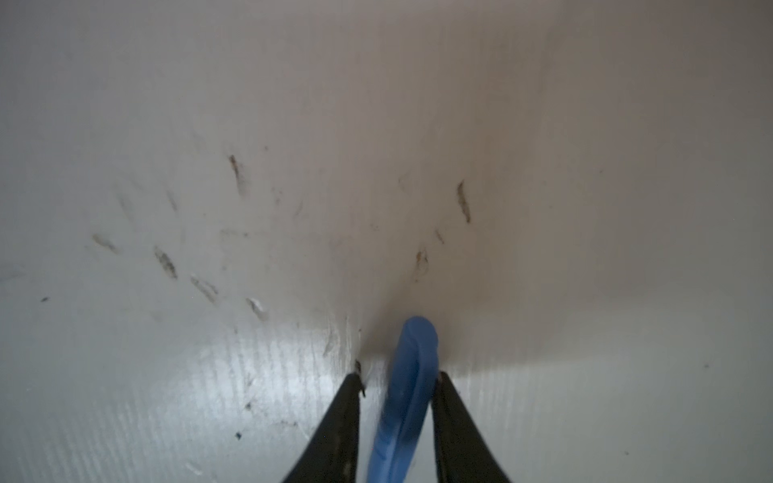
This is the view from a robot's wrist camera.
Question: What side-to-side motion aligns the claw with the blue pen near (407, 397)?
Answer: right by 0.5 centimeters

